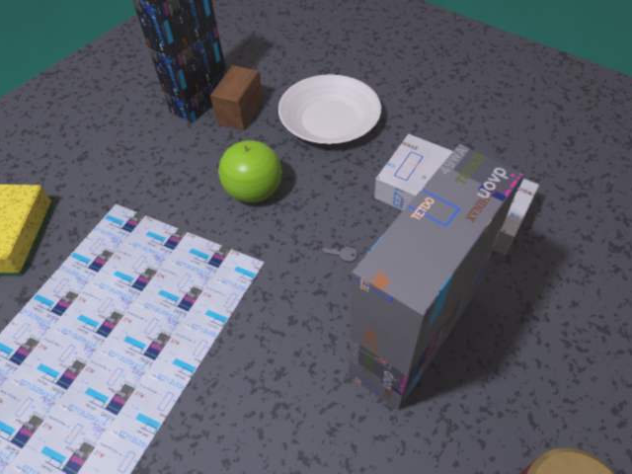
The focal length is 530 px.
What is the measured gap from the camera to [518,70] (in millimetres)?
801

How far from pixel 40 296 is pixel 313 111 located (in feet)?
1.367

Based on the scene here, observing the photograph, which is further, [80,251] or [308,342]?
[80,251]

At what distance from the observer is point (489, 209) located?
15.69 inches

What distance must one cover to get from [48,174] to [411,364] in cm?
54.2

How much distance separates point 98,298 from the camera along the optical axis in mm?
595

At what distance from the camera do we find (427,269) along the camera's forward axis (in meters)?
0.370

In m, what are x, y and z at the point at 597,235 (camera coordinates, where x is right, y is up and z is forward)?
(0.334, 0.002, 0.618)

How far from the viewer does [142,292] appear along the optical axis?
0.597m

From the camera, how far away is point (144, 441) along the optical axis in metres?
0.503

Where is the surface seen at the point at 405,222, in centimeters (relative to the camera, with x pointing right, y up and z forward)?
(6.7, 1.1, 39.4)

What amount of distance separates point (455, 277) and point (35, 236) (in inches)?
19.63

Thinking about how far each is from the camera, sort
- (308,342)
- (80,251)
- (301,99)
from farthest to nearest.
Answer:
(301,99) > (80,251) > (308,342)

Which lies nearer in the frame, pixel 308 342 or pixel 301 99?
pixel 308 342

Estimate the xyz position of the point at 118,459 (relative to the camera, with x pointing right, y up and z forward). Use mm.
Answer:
(-179, -203, 495)

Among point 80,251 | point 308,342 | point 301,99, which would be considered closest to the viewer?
point 308,342

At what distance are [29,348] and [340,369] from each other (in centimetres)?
32.2

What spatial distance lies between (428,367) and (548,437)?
12.6cm

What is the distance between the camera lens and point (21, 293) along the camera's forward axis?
60.3cm

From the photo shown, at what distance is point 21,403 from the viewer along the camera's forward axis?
53.0 centimetres

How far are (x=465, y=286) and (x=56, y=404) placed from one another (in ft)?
1.331

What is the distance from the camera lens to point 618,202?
64.6cm
